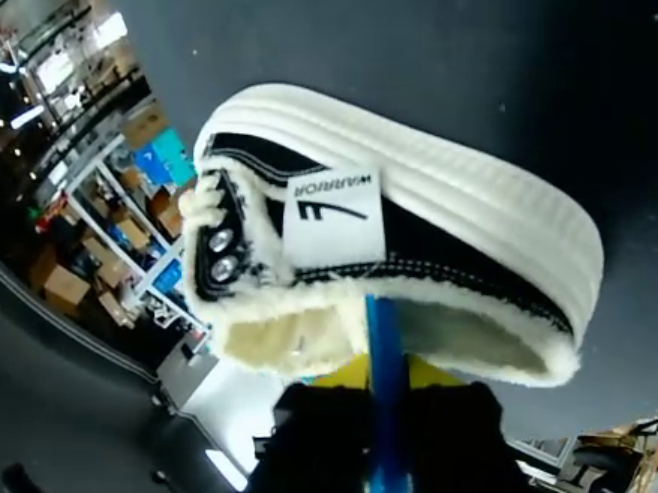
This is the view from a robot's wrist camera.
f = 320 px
Looking at the insole at (384, 480) and the shoe at (391, 224), the one further back is the shoe.
From the lens, the point at (246, 2) is about 4.7 inches away.
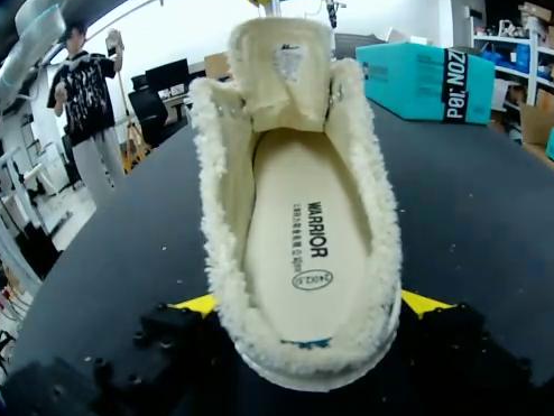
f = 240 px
Looking at the cream insole at (304, 232) and the point at (455, 195), the one further back is the point at (455, 195).
From the lens, the point at (206, 312) is about 3.2 inches away.
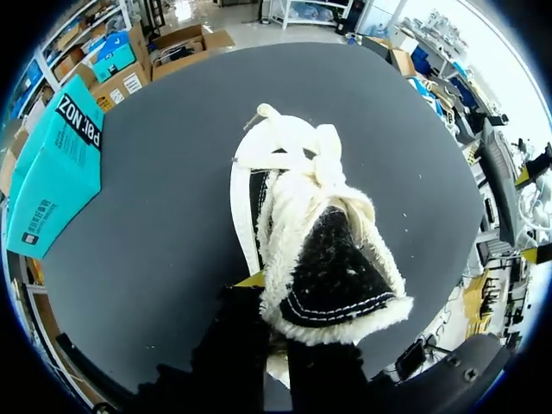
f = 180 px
Looking at the point at (403, 277) and the point at (133, 274), the one further back is the point at (403, 277).
From the lens, the point at (181, 116) is about 9.5 inches away.
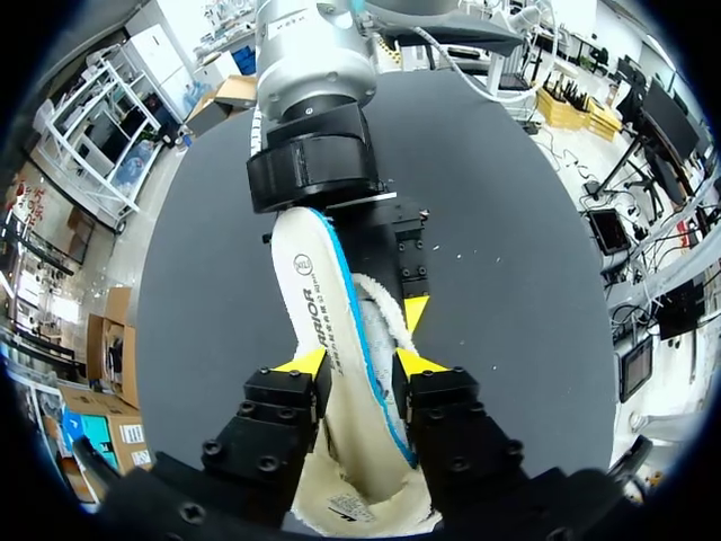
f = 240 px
Looking at the point at (175, 300) and the white insole at (316, 304), the one further back is the point at (175, 300).
From the lens, the point at (368, 333) is about 6.9 inches away.
